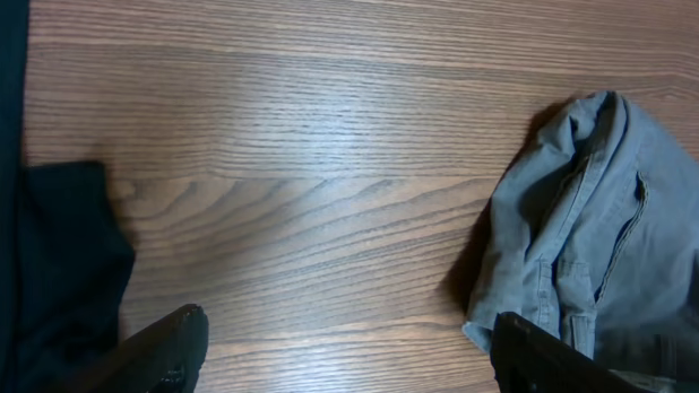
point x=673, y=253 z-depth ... 34.0 centimeters
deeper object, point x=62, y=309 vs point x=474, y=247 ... point x=474, y=247
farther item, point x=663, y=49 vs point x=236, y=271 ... point x=663, y=49
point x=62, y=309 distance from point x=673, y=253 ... 50.0 centimeters
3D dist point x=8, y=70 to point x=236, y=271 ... 18.6 centimeters
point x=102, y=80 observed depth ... 23.6 centimeters
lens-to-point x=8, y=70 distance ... 21.9 centimeters
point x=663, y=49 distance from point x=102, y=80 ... 49.1 centimeters
